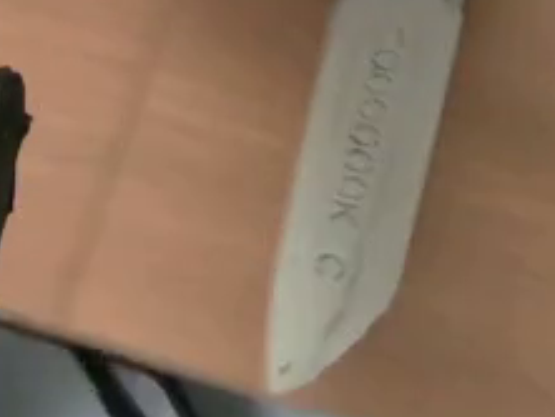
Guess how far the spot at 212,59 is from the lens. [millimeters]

304

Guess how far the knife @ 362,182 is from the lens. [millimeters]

285

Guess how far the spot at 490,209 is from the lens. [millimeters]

296

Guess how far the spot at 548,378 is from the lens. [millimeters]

291

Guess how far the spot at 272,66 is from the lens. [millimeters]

304

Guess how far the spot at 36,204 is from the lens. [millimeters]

297

